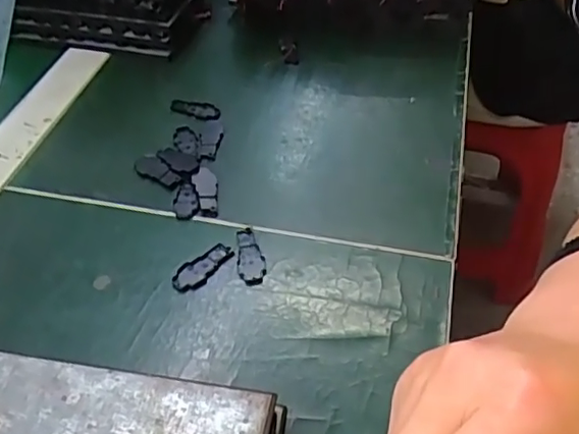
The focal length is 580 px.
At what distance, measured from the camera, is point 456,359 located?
0.185m

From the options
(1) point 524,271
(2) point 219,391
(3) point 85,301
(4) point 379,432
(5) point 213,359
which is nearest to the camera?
(2) point 219,391

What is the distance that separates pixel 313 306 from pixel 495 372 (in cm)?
14.8

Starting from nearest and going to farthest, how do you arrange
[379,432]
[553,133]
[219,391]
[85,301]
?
[219,391] < [379,432] < [85,301] < [553,133]

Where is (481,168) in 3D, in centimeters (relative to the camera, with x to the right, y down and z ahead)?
(46.9, -11.8, 141.7)

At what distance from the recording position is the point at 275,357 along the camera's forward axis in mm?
298

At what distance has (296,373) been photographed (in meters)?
0.291

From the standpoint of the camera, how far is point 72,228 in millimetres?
367

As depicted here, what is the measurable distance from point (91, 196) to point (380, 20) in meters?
0.275

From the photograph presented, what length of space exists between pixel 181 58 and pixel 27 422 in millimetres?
345

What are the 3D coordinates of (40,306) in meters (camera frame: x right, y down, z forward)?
(-0.140, 0.050, 0.328)

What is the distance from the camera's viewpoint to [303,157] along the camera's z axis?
40.9 cm

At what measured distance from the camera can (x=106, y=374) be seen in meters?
0.244

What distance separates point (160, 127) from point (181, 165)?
2.34 inches

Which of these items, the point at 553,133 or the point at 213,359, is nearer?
the point at 213,359

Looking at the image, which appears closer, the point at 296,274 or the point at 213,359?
the point at 213,359

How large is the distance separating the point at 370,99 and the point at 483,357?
292 millimetres

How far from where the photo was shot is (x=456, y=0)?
0.472m

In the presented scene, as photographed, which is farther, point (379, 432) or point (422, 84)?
point (422, 84)

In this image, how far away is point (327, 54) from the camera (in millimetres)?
486

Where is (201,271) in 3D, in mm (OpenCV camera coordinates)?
(-51, 31, 336)

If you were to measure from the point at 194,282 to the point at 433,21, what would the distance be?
12.16 inches

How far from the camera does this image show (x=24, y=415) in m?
0.235
